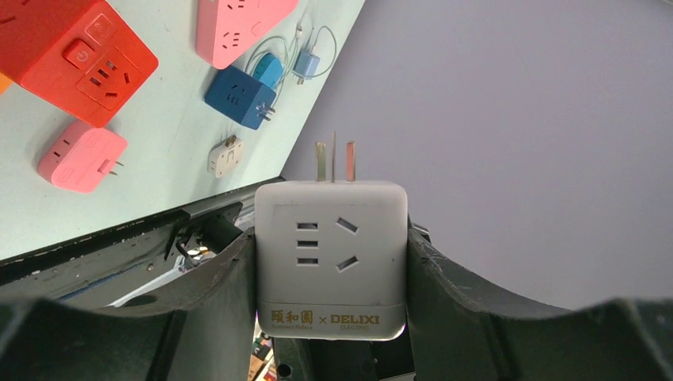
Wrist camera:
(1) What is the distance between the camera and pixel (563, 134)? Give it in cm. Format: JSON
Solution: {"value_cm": 73.4}
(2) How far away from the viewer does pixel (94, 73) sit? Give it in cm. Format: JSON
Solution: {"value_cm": 18.8}
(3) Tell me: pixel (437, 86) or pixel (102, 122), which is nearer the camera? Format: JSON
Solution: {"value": "pixel (102, 122)"}
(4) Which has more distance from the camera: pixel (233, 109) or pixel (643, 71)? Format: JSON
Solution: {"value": "pixel (643, 71)"}
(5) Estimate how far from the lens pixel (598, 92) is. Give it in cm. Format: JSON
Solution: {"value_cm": 70.2}
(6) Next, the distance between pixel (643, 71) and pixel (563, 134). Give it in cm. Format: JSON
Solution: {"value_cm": 17.9}
